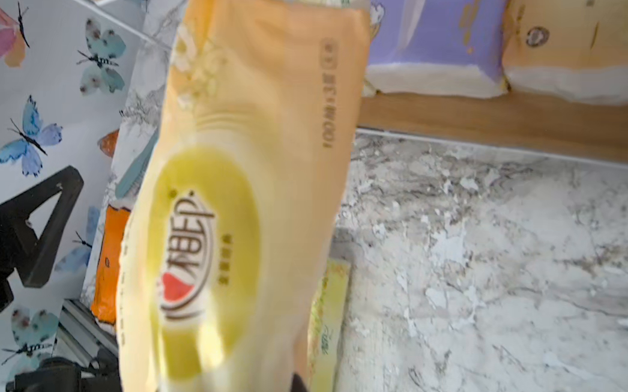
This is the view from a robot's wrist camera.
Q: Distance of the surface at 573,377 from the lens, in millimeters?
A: 281 mm.
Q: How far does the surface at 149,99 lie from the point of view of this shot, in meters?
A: 0.663 m.
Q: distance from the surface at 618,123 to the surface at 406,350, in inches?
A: 7.5 in.
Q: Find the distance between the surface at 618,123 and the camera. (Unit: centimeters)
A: 27.8 cm.
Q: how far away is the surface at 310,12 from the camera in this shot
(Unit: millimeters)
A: 90 mm.
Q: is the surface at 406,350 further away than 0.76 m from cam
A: No.
